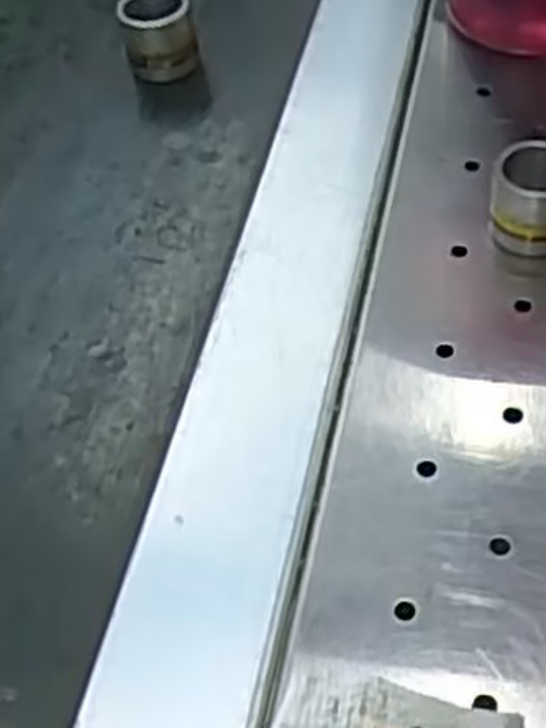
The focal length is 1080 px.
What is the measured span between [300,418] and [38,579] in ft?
0.24

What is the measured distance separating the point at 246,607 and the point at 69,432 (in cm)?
7.3

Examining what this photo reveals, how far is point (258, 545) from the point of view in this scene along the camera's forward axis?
0.25m

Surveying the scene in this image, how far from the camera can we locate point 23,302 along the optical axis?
0.32 meters

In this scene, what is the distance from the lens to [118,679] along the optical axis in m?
0.23

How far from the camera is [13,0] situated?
0.44 m

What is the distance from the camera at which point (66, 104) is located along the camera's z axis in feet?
1.26

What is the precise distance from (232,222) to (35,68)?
12.2 cm

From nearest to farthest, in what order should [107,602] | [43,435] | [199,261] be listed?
[107,602] → [43,435] → [199,261]

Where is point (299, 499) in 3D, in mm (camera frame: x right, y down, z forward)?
(6, 32, 257)

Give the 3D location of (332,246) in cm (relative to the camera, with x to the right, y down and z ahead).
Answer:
(1.7, -3.3, 30.9)

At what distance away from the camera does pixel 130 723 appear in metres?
0.23

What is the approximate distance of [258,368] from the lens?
0.937 feet

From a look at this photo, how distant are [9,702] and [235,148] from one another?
189 millimetres

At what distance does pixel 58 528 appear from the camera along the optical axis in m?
0.27

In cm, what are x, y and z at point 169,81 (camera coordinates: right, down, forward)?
(-3.5, -9.8, 38.5)

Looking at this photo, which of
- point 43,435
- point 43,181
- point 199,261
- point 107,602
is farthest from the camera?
point 43,181

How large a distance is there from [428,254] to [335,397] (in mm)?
58

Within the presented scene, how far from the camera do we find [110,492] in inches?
10.57

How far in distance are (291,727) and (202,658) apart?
30 mm

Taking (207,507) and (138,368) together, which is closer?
(207,507)

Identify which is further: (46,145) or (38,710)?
(46,145)

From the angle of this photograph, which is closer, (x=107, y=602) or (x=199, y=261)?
(x=107, y=602)
